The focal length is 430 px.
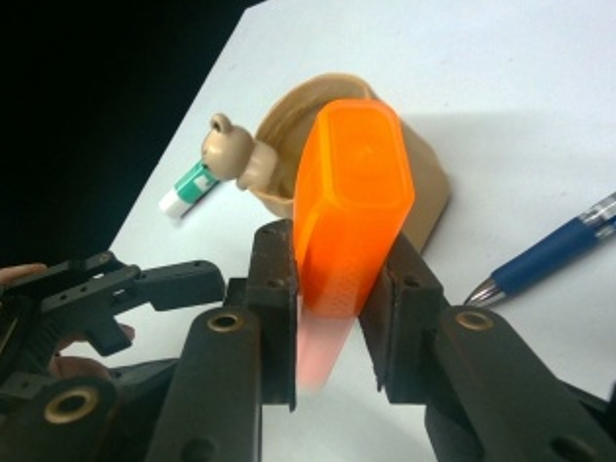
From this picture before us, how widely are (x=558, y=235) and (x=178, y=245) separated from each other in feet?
1.039

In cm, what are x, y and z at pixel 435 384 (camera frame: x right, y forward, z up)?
(2.3, 7.7, -2.7)

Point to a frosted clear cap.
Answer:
(349, 210)

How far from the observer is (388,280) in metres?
0.081

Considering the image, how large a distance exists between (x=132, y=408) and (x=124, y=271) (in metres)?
0.159

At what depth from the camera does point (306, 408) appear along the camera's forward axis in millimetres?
218

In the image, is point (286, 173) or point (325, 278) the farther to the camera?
point (286, 173)

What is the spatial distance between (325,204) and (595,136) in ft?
0.533

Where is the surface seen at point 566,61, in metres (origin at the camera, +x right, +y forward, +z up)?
(0.121, 0.204, 0.080)

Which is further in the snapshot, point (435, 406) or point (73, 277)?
point (73, 277)

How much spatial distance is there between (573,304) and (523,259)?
23 mm

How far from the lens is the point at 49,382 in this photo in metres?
0.170

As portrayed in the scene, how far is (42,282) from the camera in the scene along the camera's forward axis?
20.5 centimetres

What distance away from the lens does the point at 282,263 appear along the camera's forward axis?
0.085m

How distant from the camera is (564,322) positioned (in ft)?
0.519

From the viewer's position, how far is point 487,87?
0.229 metres

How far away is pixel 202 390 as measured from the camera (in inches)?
2.20

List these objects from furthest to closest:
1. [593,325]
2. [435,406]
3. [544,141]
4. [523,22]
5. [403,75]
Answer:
[403,75] → [523,22] → [544,141] → [593,325] → [435,406]
